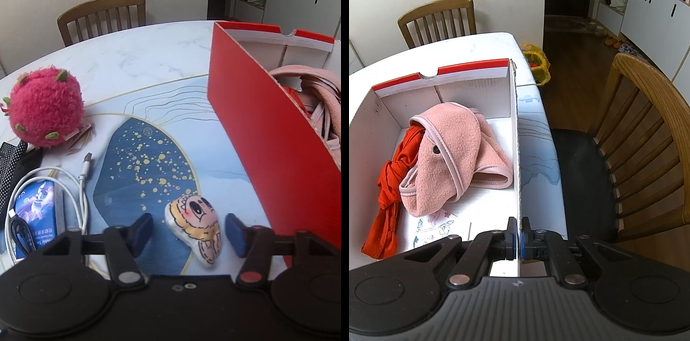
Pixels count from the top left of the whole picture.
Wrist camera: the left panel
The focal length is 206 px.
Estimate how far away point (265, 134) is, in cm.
13.9
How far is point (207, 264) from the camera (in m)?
0.13
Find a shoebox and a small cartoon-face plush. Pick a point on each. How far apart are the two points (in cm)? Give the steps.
Shoebox: pixel (292, 158), depth ≈ 11.5 cm
Small cartoon-face plush: pixel (195, 230), depth ≈ 13.5 cm
Difference across the image ≈ 7.6 cm
Depth difference = 13.5 - 11.5 = 2.0 cm
Straight-line distance = √(difference across the image² + depth difference²) = √(7.6² + 2.0²) = 7.9 cm
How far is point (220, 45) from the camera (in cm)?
16.4
